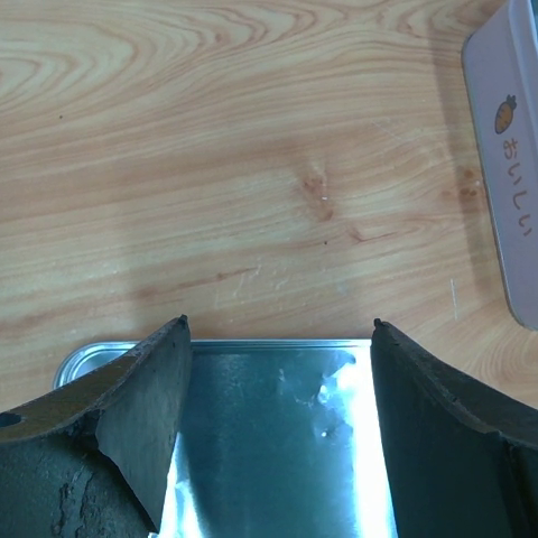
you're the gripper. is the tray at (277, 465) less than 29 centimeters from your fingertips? Yep
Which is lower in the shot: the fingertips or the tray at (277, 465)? The tray at (277, 465)
